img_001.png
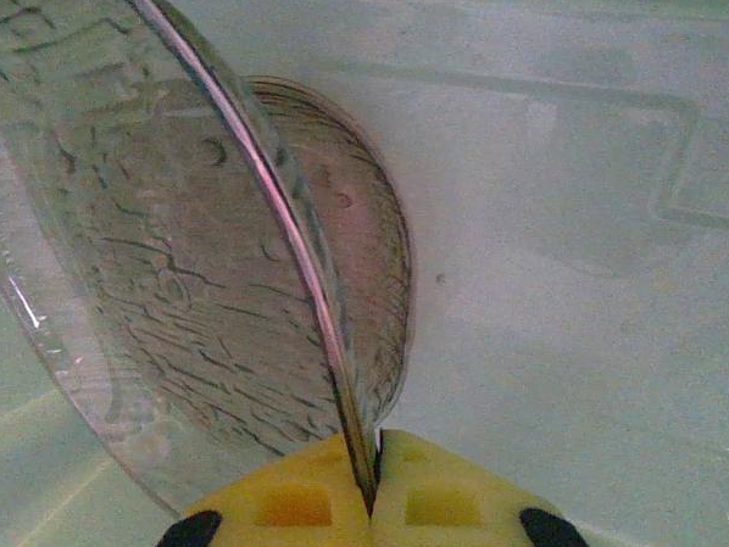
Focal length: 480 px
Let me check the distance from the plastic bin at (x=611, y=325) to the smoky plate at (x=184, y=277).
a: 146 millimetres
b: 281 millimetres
a: 146 millimetres
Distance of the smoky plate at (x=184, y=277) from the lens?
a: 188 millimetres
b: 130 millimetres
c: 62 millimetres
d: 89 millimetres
b: 130 millimetres
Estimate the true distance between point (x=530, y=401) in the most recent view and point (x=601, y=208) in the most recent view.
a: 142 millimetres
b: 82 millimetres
b: 82 millimetres
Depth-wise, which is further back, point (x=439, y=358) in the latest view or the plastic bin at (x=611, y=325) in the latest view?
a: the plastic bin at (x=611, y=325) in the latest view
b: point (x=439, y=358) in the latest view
b: point (x=439, y=358) in the latest view
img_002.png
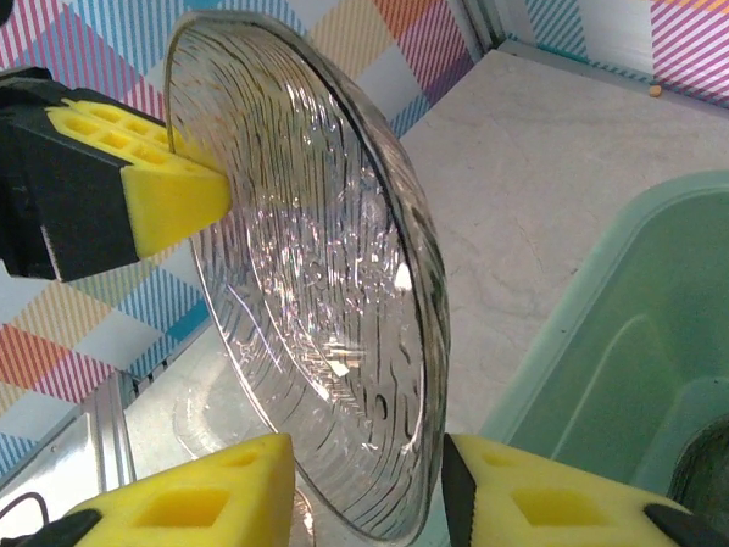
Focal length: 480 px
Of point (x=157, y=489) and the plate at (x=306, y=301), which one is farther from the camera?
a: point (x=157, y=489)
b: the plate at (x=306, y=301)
b: the plate at (x=306, y=301)
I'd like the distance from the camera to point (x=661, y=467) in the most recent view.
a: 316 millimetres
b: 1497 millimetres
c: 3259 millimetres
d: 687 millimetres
a: 316 millimetres
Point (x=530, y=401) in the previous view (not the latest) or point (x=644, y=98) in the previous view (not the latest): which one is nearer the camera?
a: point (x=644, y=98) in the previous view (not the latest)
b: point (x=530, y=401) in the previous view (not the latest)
a: point (x=644, y=98) in the previous view (not the latest)
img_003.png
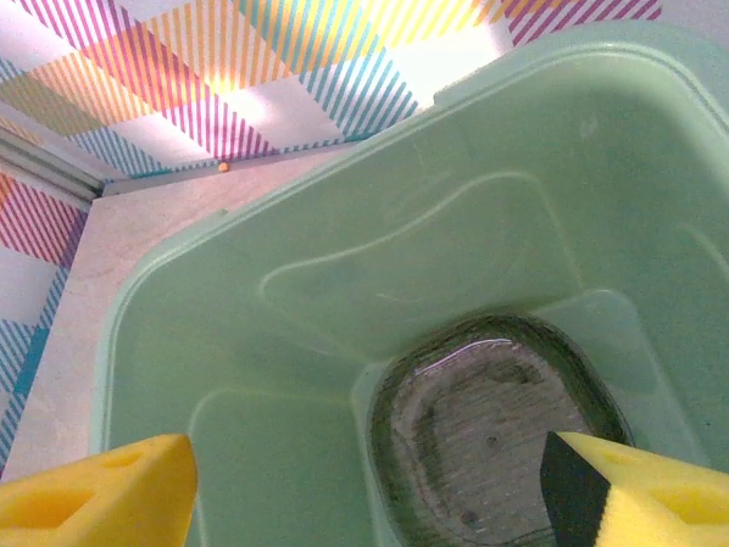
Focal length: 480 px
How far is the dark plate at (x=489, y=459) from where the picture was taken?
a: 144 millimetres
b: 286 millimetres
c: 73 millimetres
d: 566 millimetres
b: 286 millimetres
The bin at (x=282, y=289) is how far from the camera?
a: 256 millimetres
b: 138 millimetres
a: 256 millimetres
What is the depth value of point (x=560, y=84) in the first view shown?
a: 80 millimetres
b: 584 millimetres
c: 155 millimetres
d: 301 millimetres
c: 155 millimetres
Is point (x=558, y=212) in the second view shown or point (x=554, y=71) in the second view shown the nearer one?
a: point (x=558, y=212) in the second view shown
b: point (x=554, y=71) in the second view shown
a: point (x=558, y=212) in the second view shown
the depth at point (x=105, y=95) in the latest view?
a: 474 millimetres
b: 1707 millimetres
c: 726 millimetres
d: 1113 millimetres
a: 474 millimetres
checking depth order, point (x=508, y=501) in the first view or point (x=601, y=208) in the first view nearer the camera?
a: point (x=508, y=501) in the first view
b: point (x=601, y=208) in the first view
a: point (x=508, y=501) in the first view
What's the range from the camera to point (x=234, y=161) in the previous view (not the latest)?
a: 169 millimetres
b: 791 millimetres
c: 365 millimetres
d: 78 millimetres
a: 169 millimetres
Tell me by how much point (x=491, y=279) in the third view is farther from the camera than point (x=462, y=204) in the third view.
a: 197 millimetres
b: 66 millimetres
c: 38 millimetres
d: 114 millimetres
b: 66 millimetres
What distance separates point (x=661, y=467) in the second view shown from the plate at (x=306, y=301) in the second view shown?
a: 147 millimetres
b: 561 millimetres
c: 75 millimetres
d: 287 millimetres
d: 287 millimetres
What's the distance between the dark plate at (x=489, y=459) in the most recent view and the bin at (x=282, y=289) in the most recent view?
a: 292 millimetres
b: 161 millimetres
b: 161 millimetres
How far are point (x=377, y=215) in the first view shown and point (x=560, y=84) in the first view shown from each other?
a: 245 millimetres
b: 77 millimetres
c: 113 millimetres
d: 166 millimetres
b: 77 millimetres
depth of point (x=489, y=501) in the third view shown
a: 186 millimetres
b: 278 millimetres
b: 278 millimetres
